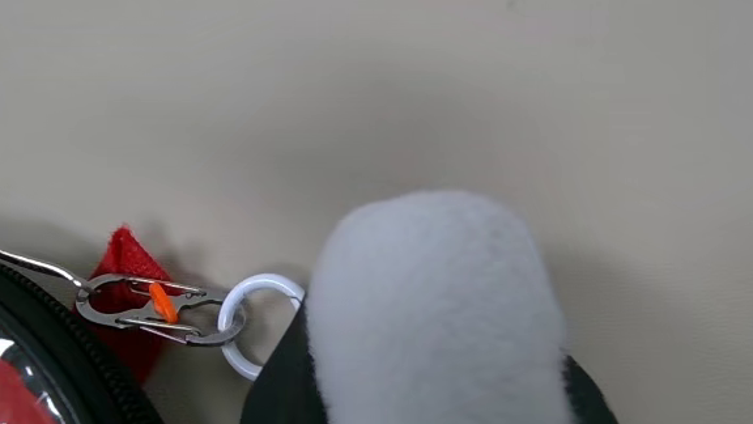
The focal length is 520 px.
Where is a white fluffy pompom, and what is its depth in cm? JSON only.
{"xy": [430, 346], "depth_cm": 6.0}
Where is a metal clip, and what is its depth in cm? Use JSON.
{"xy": [148, 309], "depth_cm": 11.6}
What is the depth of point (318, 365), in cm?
6.7
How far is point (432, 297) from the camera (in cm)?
6.2
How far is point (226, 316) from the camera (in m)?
0.115
